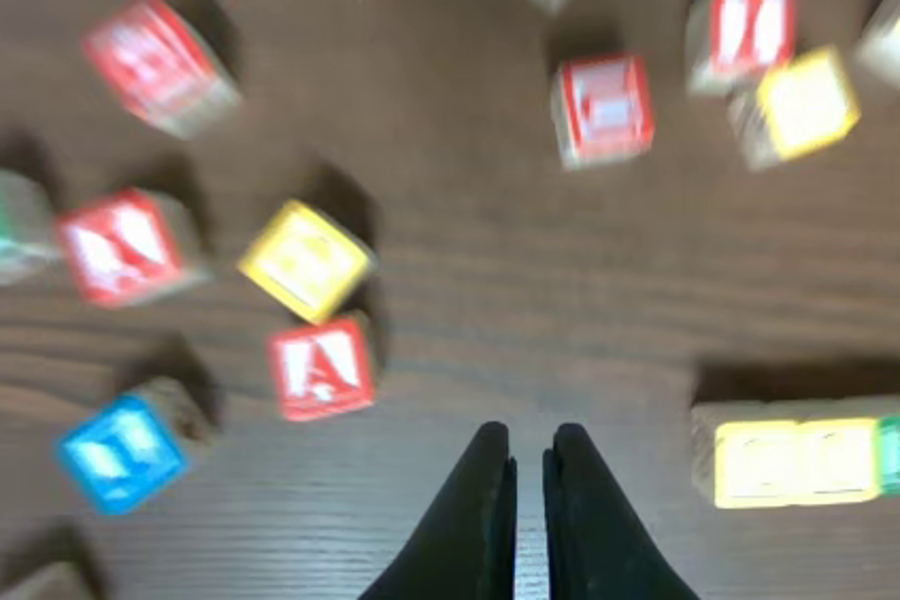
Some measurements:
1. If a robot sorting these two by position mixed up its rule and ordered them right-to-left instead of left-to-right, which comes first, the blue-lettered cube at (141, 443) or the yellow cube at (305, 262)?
the yellow cube
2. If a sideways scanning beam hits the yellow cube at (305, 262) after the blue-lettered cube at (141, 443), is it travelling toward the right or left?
right
